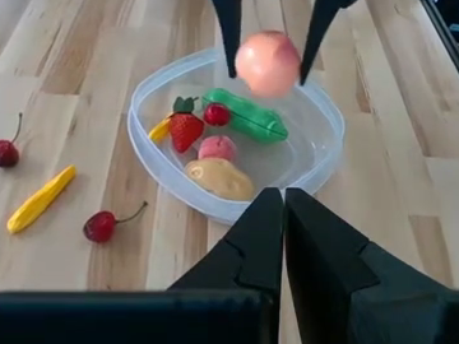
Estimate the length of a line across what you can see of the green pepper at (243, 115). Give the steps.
True size ≈ 8.8 cm
Endpoints: (203, 96), (287, 136)
Size in the image = √((287 - 203)² + (136 - 96)²) = 93 px
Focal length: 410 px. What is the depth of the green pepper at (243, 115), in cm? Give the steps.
Distance = focal length · true size / size in the image = 410 · 8.8 / 93 = 38.8 cm
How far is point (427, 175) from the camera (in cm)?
41.3
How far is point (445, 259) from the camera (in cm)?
35.7
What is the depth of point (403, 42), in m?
0.554
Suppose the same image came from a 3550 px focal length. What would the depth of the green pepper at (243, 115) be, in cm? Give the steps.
Distance = focal length · true size / size in the image = 3550 · 8.8 / 93 = 335.9 cm
